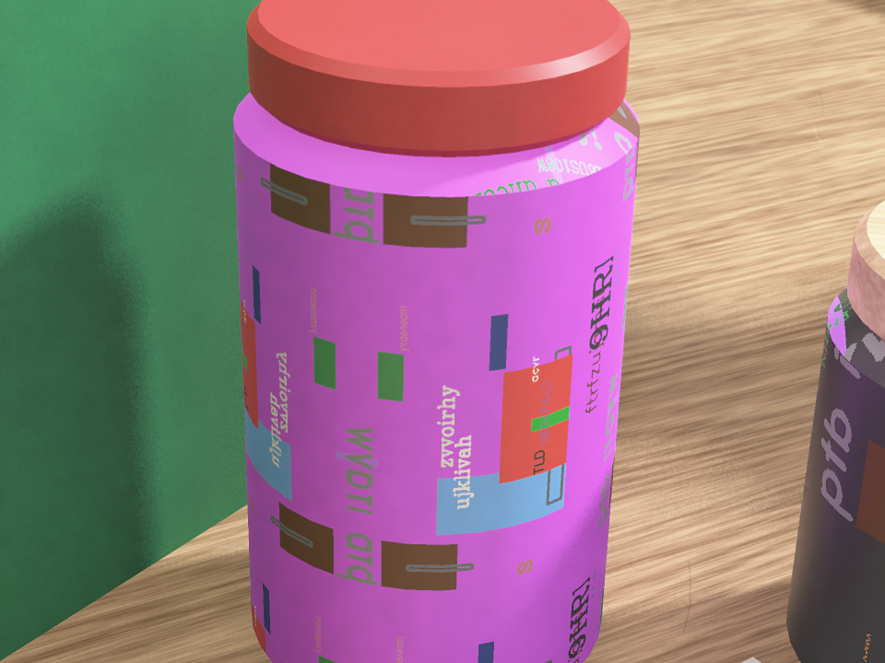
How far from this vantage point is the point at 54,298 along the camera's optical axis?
34.4 cm

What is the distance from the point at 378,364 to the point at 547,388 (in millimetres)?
31

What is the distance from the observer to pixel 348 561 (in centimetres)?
32.6

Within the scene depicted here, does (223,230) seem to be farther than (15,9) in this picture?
Yes

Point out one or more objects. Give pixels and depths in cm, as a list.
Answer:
- jar (432,324): 29.9 cm

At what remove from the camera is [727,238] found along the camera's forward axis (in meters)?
0.558

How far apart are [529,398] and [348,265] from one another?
4.1 cm

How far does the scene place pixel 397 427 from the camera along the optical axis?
30.9 cm

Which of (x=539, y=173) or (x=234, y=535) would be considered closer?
(x=539, y=173)

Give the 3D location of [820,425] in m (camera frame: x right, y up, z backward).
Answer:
(0.073, -0.018, -0.339)

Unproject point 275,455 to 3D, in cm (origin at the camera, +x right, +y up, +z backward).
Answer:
(-3.1, -2.3, -32.8)

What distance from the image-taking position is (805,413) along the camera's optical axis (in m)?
0.460

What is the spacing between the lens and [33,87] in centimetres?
32.3

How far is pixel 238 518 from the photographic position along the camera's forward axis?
0.410 metres

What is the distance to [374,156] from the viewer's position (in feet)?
0.956

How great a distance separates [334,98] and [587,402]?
0.250ft

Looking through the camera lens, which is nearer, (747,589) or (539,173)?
(539,173)
